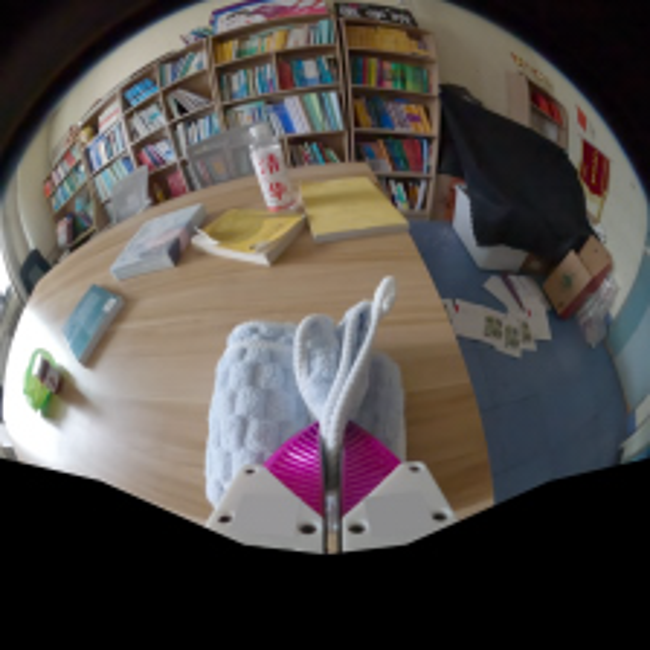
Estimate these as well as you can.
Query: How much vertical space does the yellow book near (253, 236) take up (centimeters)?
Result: It stands 4 centimetres high.
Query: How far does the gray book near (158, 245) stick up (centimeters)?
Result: I'd say 4 centimetres.
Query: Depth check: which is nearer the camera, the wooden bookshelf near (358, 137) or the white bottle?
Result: The white bottle, I think.
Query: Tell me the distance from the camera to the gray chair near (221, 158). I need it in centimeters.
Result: Depth: 100 centimetres.
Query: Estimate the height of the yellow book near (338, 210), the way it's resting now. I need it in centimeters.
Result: It stands 2 centimetres high.
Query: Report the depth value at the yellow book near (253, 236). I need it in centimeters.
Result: That's 44 centimetres.
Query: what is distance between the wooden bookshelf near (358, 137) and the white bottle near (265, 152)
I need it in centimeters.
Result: roughly 144 centimetres
